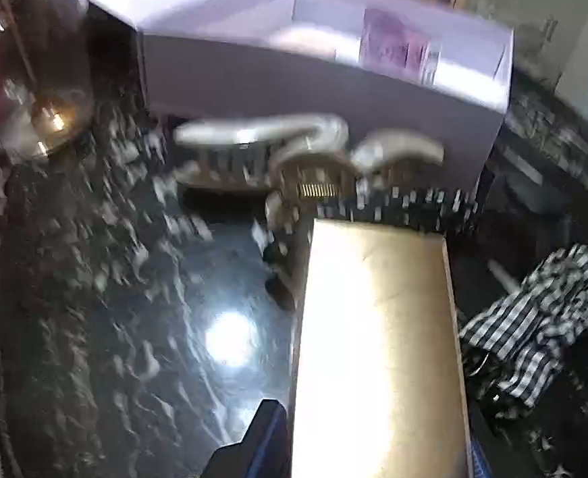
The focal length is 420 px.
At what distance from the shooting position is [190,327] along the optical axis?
0.494ft

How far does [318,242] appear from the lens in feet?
0.424

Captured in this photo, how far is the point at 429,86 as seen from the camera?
18.1 cm

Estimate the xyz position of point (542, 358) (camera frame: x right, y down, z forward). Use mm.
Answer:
(88, 41, 124)

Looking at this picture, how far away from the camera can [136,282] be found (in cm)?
16.4

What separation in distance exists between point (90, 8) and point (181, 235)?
185 mm

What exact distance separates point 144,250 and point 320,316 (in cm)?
10.0

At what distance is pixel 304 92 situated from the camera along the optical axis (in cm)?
21.4

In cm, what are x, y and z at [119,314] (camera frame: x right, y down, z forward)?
(-7.0, 2.7, 15.3)

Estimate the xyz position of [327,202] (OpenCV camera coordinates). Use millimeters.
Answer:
(13, -14, 161)

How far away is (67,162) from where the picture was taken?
225 millimetres

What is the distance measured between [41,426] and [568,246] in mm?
223

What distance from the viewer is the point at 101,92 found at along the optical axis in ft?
0.954

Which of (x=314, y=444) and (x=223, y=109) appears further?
(x=223, y=109)

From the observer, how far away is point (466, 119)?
182 millimetres

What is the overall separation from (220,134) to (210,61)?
7.4 cm

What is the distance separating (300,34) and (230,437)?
0.368 m

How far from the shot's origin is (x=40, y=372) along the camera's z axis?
13.3 cm

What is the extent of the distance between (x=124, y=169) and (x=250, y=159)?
0.083 m

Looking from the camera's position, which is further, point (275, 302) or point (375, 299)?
point (275, 302)

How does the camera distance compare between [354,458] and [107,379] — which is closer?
[354,458]

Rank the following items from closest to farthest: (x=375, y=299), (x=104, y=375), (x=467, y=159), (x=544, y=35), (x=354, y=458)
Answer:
(x=354, y=458), (x=375, y=299), (x=104, y=375), (x=467, y=159), (x=544, y=35)

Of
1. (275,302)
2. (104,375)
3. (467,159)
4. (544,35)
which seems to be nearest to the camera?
(104,375)
